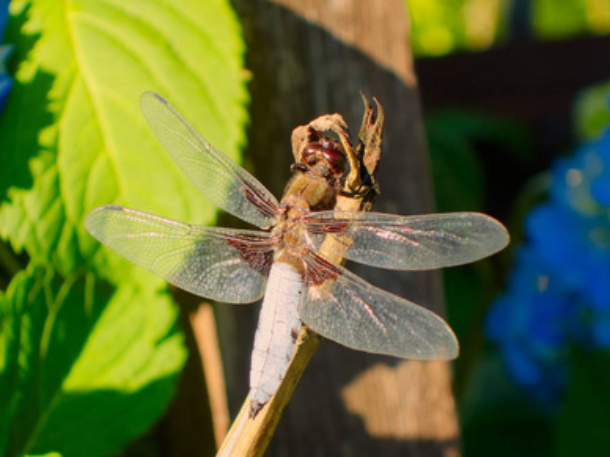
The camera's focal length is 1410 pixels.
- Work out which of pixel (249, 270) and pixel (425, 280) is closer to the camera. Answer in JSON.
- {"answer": "pixel (249, 270)"}
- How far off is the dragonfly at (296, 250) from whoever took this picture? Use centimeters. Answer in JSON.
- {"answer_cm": 24.3}
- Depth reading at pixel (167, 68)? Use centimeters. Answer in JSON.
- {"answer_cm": 25.5}
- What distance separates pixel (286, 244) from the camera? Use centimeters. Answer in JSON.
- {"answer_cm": 24.6}
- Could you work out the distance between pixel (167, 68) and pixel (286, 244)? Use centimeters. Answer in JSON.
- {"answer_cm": 3.9}
